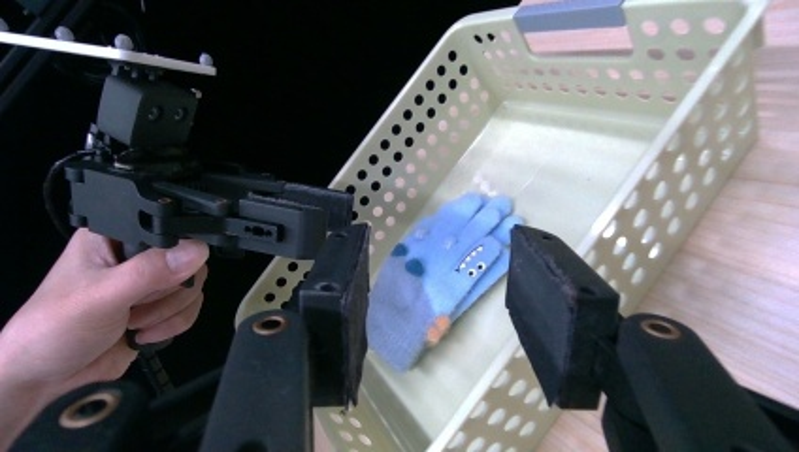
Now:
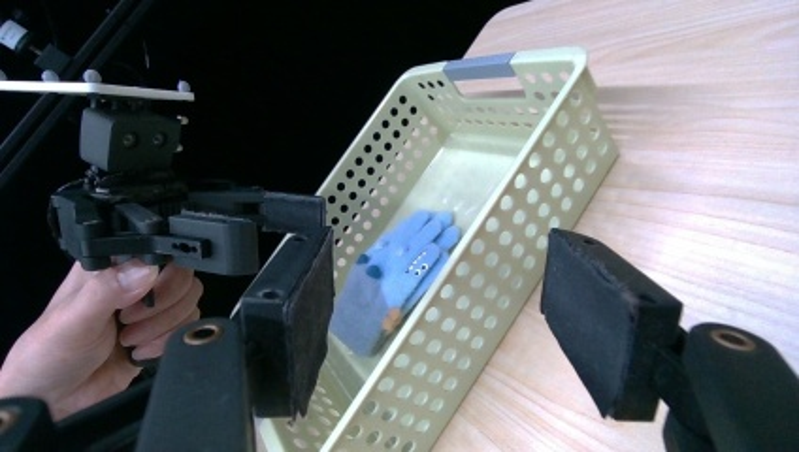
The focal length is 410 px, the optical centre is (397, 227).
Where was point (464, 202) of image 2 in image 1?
[525, 186]
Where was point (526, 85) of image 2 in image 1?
[639, 39]
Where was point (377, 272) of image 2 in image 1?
[419, 267]
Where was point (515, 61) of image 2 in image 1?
[631, 3]
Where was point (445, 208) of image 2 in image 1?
[502, 192]
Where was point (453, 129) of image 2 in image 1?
[508, 95]
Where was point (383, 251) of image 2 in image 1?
[425, 241]
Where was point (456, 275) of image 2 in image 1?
hidden
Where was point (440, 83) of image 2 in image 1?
[503, 36]
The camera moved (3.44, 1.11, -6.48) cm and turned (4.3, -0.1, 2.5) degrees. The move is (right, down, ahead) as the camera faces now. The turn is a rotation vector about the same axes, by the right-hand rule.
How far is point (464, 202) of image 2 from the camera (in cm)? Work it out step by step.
In image 1: (525, 186)
Lens distortion: small
With the camera's turn undone = (525, 186) rotated by (-4.3, 0.1, -2.5) degrees = (524, 211)
Shift in x = 524 − 464 = 60 px
Pixels from centre = 524 − 397 = 127 px
Depth = (focal length × move right − pixels from centre × move ahead) / shift = (410 × 3.44 − 127 × (-6.48)) / 60 = (1410.4 − (-822.96)) / 60 = 2233.36 / 60 = 37.2 cm
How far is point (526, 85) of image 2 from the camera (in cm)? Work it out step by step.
In image 1: (639, 39)
Lens distortion: small
With the camera's turn undone = (639, 39) rotated by (-4.3, 0.1, -2.5) degrees = (625, 65)
Shift in x = 625 − 526 = 99 px
Pixels from centre = 625 − 397 = 228 px
Depth = (focal length × move right − pixels from centre × move ahead) / shift = (410 × 3.44 − 228 × (-6.48)) / 99 = (1410.4 − (-1477.44)) / 99 = 2887.84 / 99 = 29.2 cm
